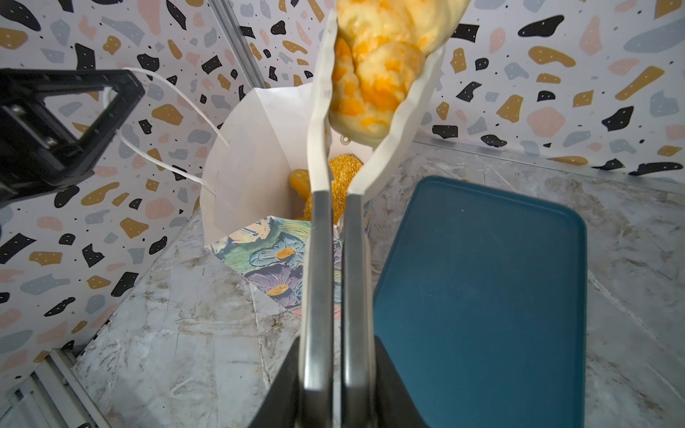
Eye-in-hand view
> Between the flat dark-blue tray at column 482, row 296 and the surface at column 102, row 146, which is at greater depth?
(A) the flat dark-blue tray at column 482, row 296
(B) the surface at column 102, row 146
A
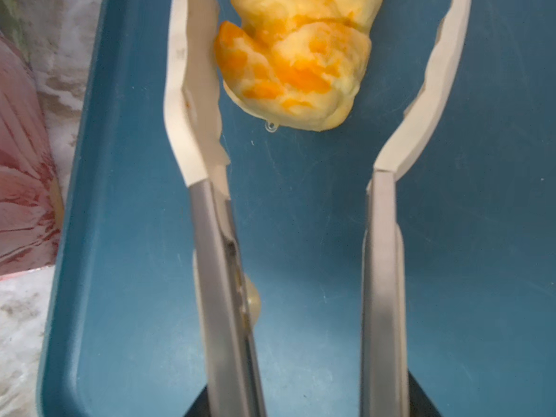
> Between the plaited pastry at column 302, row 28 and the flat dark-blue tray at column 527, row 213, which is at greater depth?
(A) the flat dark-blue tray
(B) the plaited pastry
A
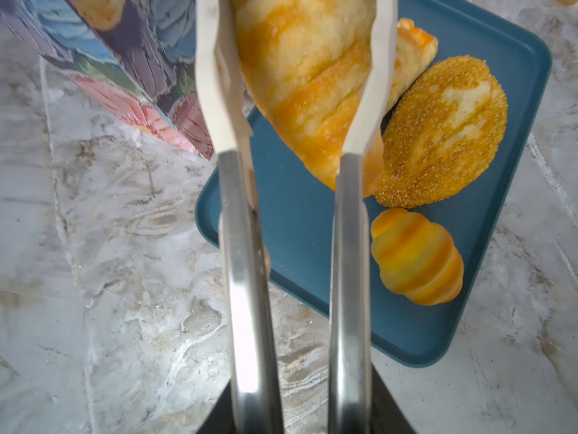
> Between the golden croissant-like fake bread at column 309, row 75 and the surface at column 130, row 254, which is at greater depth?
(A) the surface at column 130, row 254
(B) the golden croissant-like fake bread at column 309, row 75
A
